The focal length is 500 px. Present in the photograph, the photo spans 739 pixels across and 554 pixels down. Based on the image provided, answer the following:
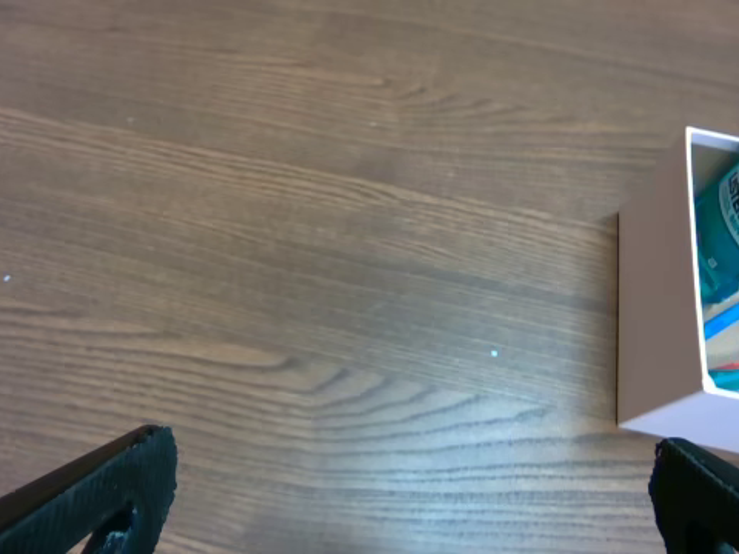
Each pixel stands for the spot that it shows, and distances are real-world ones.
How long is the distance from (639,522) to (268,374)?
0.26 meters

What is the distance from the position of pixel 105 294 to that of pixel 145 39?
0.27 meters

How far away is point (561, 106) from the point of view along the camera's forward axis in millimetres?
463

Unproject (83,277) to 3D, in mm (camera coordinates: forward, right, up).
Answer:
(377, -205, -1)

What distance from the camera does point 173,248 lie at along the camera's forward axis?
389mm

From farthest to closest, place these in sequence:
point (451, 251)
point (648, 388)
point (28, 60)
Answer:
point (28, 60) > point (451, 251) > point (648, 388)

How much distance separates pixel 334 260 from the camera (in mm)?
386

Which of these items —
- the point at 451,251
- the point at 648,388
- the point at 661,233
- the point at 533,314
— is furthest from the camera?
the point at 451,251

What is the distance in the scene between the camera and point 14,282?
0.38 m

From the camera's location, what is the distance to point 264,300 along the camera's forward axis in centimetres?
37.0

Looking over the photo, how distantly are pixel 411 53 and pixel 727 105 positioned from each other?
1.054 feet

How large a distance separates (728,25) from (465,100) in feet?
1.12

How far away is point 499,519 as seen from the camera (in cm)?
30.5

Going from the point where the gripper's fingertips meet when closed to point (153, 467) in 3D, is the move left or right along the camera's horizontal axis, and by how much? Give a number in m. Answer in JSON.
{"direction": "left", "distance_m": 0.045}

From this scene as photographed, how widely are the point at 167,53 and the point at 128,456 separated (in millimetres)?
489

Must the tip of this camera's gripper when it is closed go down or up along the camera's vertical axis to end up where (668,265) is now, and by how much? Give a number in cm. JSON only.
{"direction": "up", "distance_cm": 4.1}

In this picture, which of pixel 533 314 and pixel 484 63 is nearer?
pixel 533 314

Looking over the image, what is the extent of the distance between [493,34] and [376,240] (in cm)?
27.8

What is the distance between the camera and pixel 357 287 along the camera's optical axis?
0.38 meters

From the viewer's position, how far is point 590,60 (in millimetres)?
493

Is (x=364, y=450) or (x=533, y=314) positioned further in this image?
(x=533, y=314)

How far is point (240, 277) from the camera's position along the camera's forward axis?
0.38m

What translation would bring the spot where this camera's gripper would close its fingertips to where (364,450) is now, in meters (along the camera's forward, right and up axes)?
(0.229, -0.010, -0.078)

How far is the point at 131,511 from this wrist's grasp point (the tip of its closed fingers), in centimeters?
4.8

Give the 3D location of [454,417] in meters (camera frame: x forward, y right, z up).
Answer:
(0.333, 0.058, -0.095)

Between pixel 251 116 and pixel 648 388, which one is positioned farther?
pixel 251 116

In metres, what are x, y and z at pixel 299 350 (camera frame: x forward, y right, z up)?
(0.354, -0.048, -0.051)
